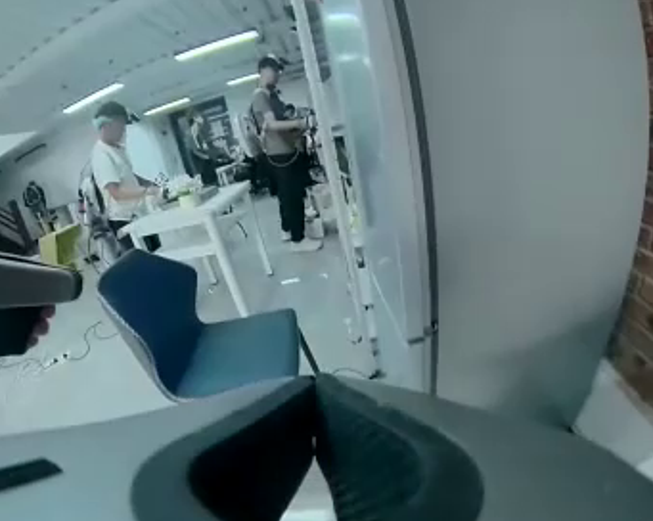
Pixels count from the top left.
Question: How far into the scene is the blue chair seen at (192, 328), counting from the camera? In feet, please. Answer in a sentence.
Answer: The blue chair seen at (192, 328) has a depth from the camera of 3.3ft.

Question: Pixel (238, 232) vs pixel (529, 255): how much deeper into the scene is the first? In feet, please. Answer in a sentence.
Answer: The additional distance from the camera to pixel (238, 232), beyond pixel (529, 255), is 10.0ft.

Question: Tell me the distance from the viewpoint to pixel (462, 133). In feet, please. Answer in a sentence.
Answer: Pixel (462, 133) is at a depth of 1.1ft.

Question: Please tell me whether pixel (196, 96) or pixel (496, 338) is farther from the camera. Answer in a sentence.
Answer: Between pixel (196, 96) and pixel (496, 338), the more distant from the lens is pixel (196, 96).

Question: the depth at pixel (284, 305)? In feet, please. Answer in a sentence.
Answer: Relative to the camera, pixel (284, 305) sits at a depth of 6.3ft.

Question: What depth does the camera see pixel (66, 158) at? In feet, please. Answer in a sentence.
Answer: In camera coordinates, pixel (66, 158) has a depth of 11.1ft.

